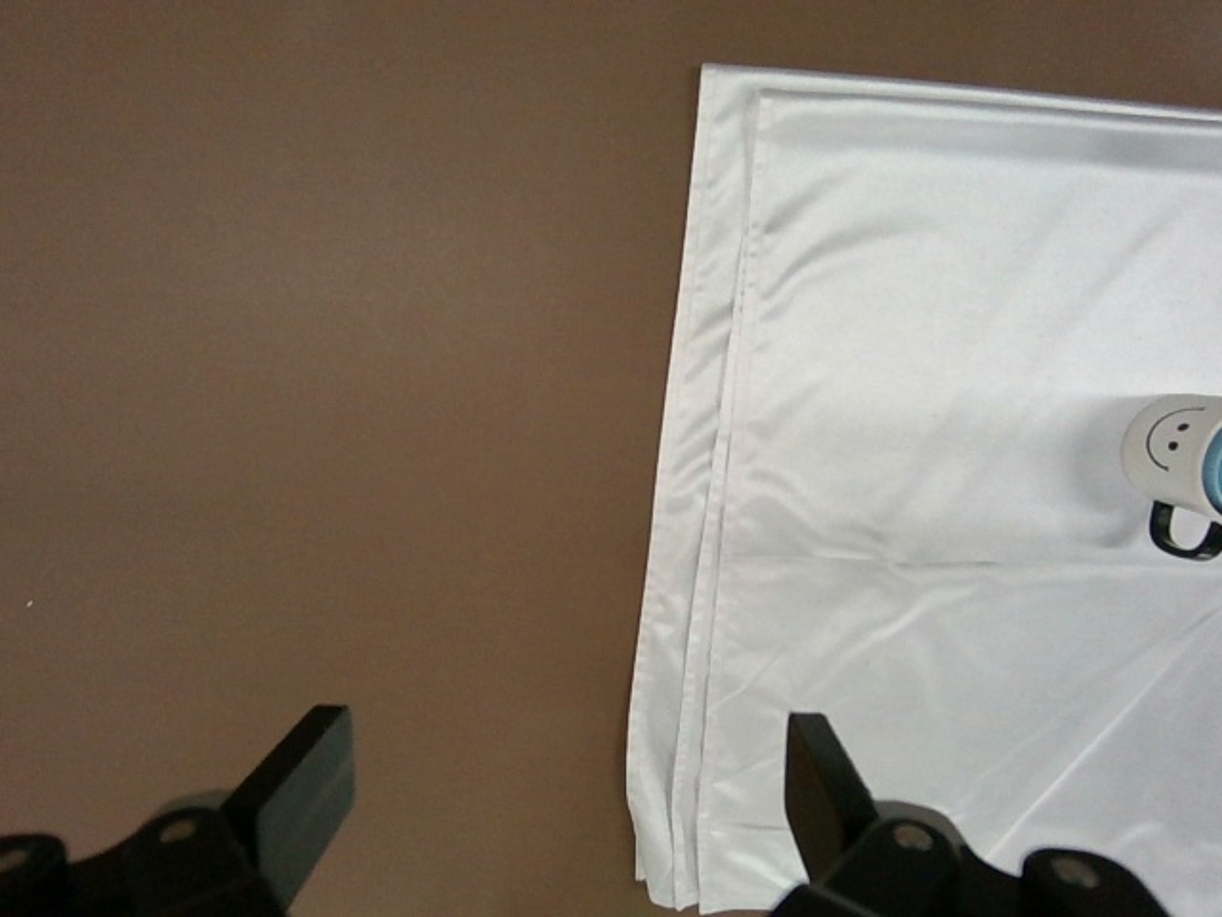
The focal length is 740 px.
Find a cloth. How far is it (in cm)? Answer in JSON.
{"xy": [944, 285], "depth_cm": 56.9}
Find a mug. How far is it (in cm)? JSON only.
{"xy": [1173, 440], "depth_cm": 53.9}
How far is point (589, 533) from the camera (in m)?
0.603
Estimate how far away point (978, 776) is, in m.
0.637
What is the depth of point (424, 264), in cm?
56.8
